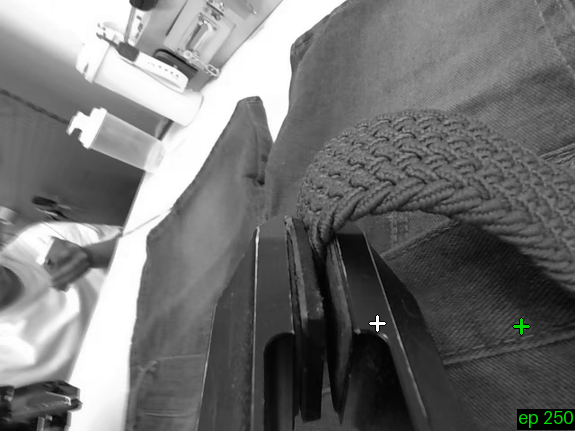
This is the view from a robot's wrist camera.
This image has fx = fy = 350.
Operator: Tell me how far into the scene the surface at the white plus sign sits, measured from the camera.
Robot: about 5.8 centimetres
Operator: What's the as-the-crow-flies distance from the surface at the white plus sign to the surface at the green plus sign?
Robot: about 6.0 centimetres
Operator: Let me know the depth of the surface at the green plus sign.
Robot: about 9.2 centimetres
